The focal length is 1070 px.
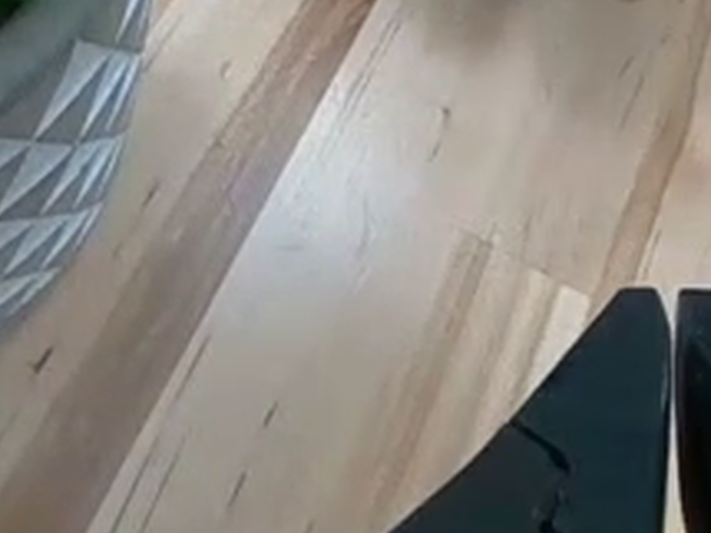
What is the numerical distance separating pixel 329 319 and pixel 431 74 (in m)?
0.074

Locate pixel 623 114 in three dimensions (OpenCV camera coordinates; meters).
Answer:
(0.078, -0.044, 0.305)

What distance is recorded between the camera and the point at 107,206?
26.3 centimetres

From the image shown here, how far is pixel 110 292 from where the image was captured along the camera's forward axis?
0.849 feet

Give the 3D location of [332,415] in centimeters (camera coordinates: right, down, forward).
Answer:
(-0.4, 3.4, 26.3)

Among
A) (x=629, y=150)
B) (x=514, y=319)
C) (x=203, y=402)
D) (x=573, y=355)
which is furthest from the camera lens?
(x=629, y=150)

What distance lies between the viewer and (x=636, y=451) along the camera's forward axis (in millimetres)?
70

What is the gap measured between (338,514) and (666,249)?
4.55 inches

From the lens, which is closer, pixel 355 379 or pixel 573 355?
pixel 573 355

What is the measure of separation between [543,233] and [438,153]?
36 mm

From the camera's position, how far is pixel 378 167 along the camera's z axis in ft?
0.924

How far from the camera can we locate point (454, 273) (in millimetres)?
280

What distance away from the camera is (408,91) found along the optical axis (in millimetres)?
289

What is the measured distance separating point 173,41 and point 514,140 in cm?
9.2

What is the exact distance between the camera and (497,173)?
0.951ft

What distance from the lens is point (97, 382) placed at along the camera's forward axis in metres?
0.253

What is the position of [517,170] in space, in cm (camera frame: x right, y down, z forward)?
(4.5, -2.6, 29.1)

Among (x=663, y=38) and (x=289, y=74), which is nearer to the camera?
(x=289, y=74)

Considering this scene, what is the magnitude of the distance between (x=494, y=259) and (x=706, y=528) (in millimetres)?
196

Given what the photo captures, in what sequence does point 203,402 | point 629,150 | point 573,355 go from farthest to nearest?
point 629,150 > point 203,402 > point 573,355

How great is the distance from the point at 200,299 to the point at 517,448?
7.73 inches

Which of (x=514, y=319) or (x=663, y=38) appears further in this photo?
(x=663, y=38)

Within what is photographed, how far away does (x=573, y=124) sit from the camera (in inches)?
11.79
